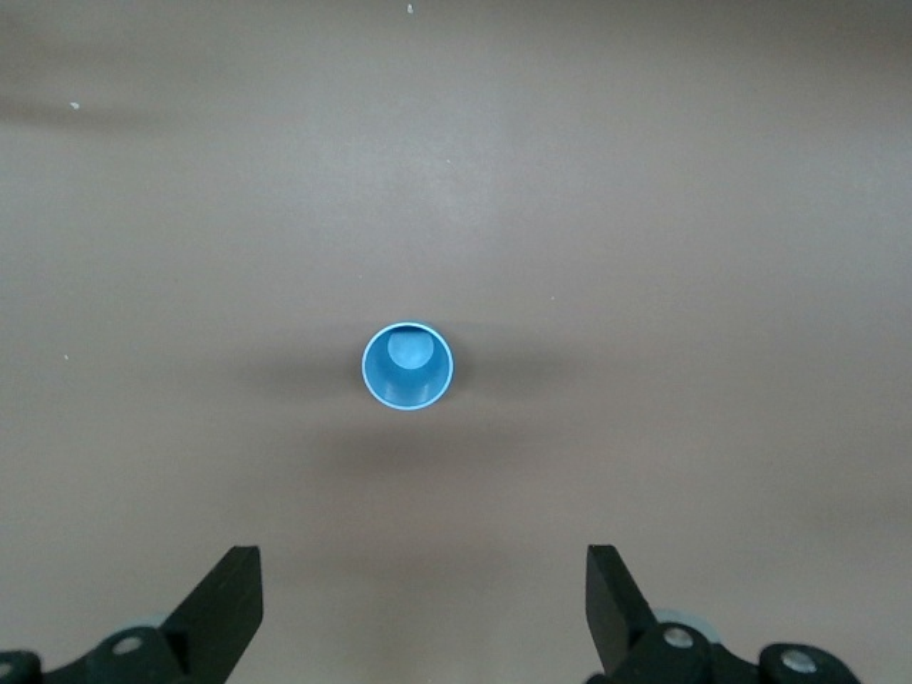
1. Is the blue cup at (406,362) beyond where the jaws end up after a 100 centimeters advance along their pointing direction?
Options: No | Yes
No
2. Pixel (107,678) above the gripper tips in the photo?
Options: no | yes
no
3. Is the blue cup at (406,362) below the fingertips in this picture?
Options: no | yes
no
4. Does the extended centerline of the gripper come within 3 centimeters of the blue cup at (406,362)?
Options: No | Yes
No
